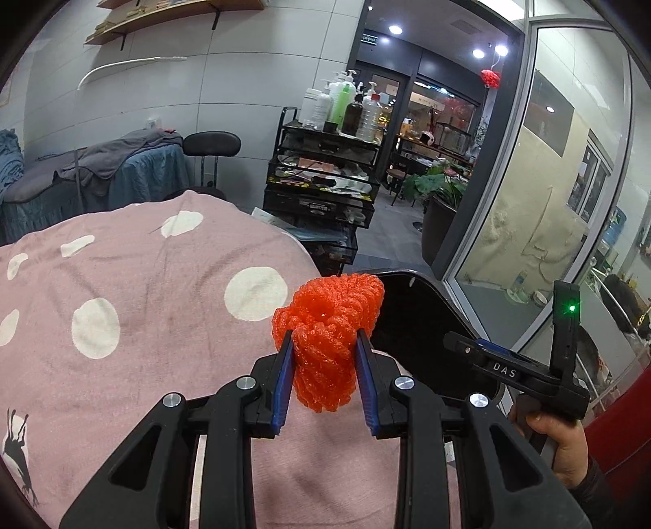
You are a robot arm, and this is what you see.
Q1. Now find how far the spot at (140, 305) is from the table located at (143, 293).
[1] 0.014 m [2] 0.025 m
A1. 1

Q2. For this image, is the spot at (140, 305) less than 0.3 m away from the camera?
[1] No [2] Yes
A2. 2

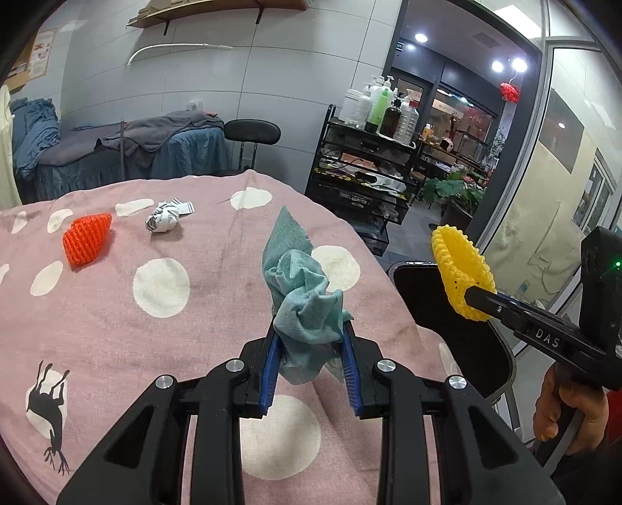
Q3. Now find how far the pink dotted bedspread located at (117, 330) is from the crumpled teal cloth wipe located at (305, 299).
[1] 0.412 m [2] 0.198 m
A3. 2

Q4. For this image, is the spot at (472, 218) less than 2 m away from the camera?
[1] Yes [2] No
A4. 1

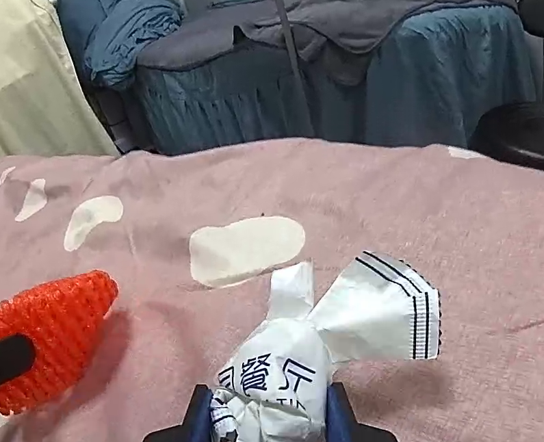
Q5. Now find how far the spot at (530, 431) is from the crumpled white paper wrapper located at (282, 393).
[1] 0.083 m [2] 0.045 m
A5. 1

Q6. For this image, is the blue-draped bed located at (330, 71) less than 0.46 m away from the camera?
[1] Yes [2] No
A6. 2

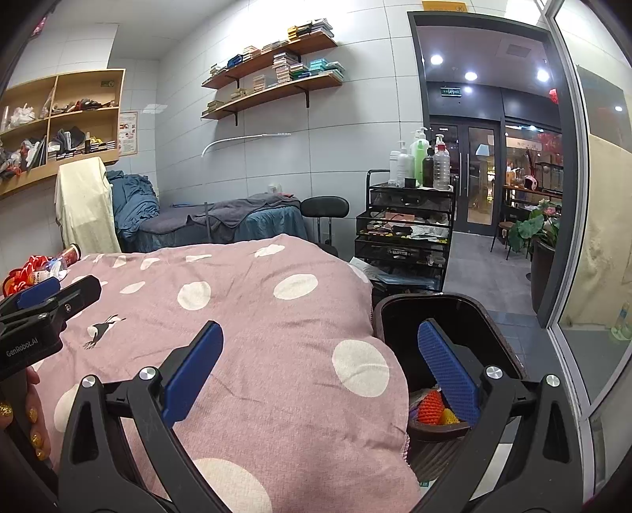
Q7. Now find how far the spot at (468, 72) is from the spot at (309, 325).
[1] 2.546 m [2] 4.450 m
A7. 2

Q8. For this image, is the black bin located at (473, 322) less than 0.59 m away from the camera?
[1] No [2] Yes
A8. 2

